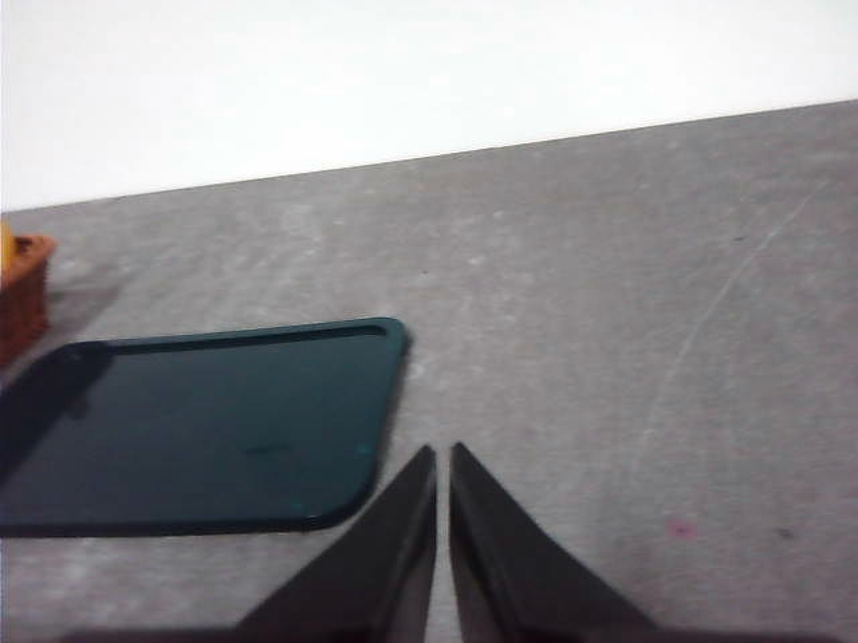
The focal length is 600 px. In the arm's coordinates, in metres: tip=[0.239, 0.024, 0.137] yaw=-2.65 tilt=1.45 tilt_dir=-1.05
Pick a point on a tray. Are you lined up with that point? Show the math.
Tray: pixel (200, 442)
Spot straight below the gripper: below the image
Offset right in the image ≈ -0.157 m
Offset up in the image ≈ 0.165 m
Image right, in the arm's axes = (cos(yaw), sin(yaw)) = (cos(-2.65), sin(-2.65)) = (-0.882, -0.472)
Image up, in the arm's axes = (-sin(yaw), cos(yaw)) = (0.472, -0.882)
Move = offset right × image right + offset up × image up = -0.157 × (-0.882, -0.472) + 0.165 × (0.472, -0.882) = (0.216, -0.071) m
Goal = tip + move = (0.239, 0.024) + (0.216, -0.071) = (0.455, -0.047) m
Length of the move = √(0.216² + (-0.071)²) = 0.227 m
Lined up (within 0.02 m)? 0.227 ≥ 0.02, so no
